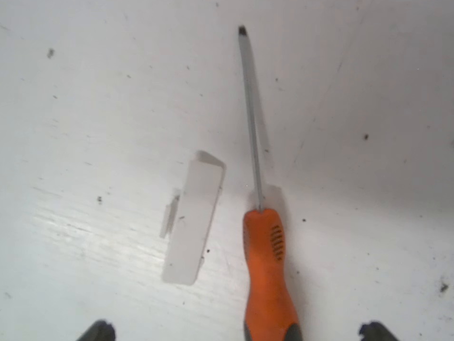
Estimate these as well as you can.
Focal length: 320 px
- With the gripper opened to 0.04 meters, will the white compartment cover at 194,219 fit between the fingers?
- Yep
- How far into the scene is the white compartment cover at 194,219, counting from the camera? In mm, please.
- 154 millimeters
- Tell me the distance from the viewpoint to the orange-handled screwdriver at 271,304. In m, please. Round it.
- 0.14 meters
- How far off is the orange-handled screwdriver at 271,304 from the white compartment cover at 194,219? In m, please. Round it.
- 0.05 meters
